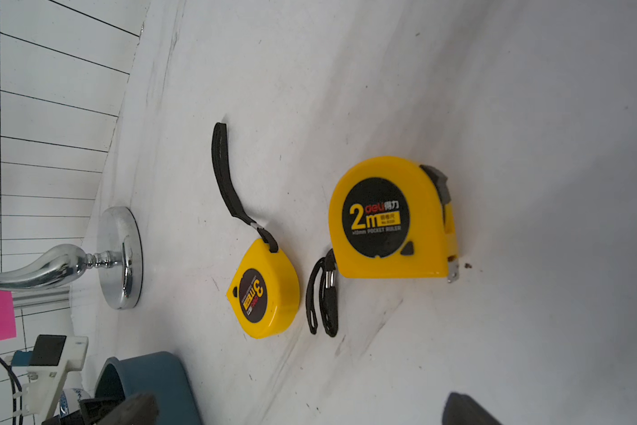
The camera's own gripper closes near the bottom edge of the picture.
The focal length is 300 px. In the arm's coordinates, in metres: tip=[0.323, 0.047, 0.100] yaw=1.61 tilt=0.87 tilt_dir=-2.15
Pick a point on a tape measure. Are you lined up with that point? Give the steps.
Tape measure: pixel (262, 295)
Where the gripper would land if lowered vertically: (416, 343)
Error right in the picture: about -0.092 m
Error up in the picture: about 0.015 m
Picture right, in the arm's axes = (cos(yaw), sin(yaw)) = (cos(1.61), sin(1.61)) = (-0.039, 0.999)
Picture up, in the arm's axes = (-sin(yaw), cos(yaw)) = (-0.999, -0.039)
Move = error right * picture right + error up * picture up = -0.092 * (-0.039, 0.999) + 0.015 * (-0.999, -0.039) = (-0.011, -0.092) m
Goal = tip + move = (0.323, 0.047) + (-0.011, -0.092) = (0.312, -0.045) m
Length of the move = sqrt((-0.011)^2 + (-0.092)^2) = 0.093 m
Lined up (within 0.02 m)? 0.093 >= 0.02, so no
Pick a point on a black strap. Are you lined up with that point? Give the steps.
Black strap: pixel (220, 132)
Where the gripper would land if lowered vertically: (416, 343)
Error right in the picture: about -0.170 m
Error up in the picture: about 0.136 m
Picture right, in the arm's axes = (cos(yaw), sin(yaw)) = (cos(1.61), sin(1.61)) = (-0.039, 0.999)
Picture up, in the arm's axes = (-sin(yaw), cos(yaw)) = (-0.999, -0.039)
Move = error right * picture right + error up * picture up = -0.170 * (-0.039, 0.999) + 0.136 * (-0.999, -0.039) = (-0.129, -0.175) m
Goal = tip + move = (0.323, 0.047) + (-0.129, -0.175) = (0.194, -0.128) m
Length of the move = sqrt((-0.129)^2 + (-0.175)^2) = 0.217 m
Lined up (within 0.02 m)? 0.217 >= 0.02, so no
